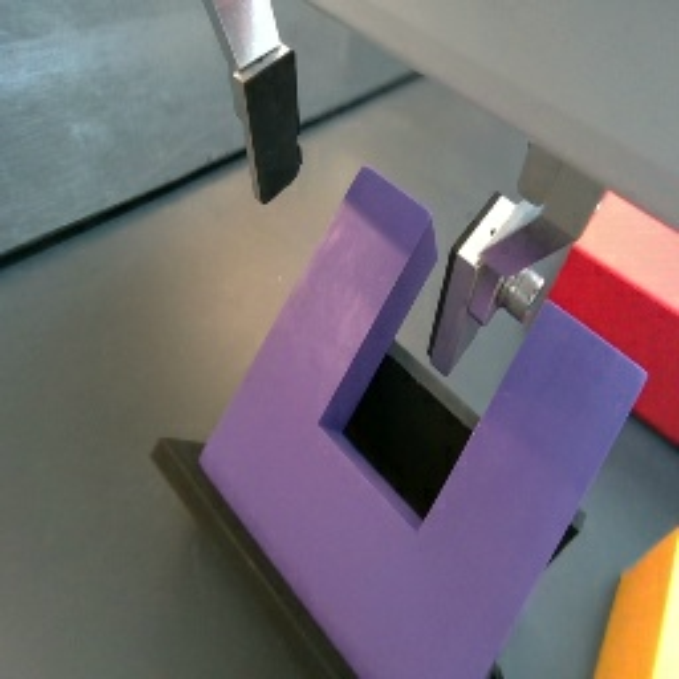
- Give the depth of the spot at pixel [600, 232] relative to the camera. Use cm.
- 23.5 centimeters from the camera.
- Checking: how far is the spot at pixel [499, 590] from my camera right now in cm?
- Roughly 11.1 centimeters.
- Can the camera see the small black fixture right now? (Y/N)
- Y
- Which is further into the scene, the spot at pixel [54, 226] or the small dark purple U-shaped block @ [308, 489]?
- That's the spot at pixel [54, 226].
